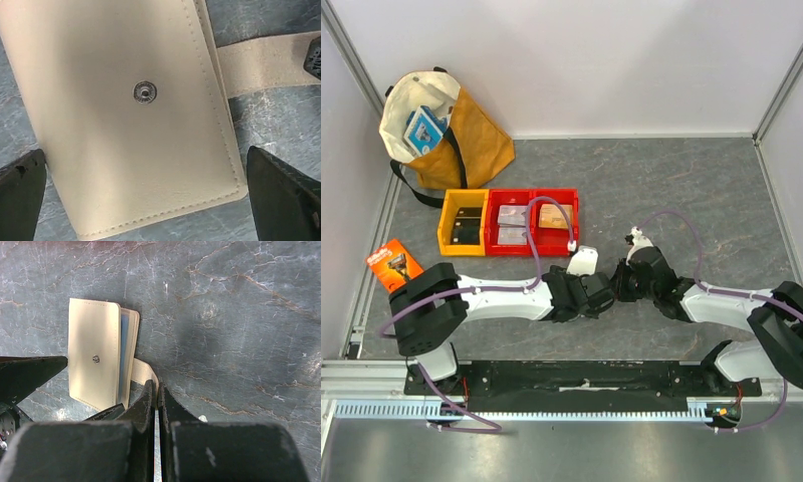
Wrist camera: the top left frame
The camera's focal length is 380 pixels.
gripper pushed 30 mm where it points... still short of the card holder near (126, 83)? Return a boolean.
false
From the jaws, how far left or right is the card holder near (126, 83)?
Close to 7 mm left.
